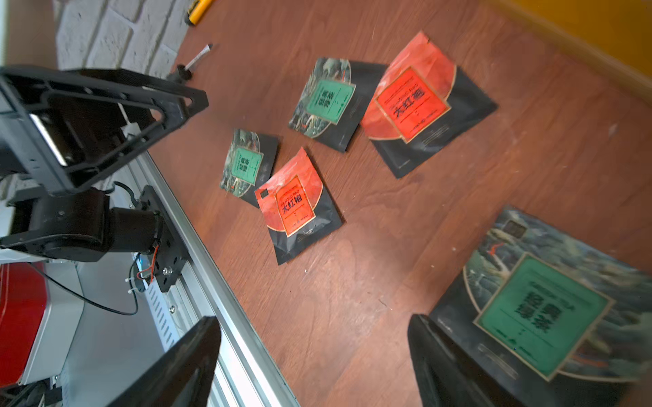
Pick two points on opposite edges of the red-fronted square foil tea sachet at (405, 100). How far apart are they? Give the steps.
Real span ≈ 8.0 cm
Opposite edges: (382, 77), (448, 143)
Apparent span = √((448 - 382)² + (143 - 77)²) = 93 px
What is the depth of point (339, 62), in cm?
23.3
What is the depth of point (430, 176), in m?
0.17
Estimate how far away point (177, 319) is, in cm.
31.6
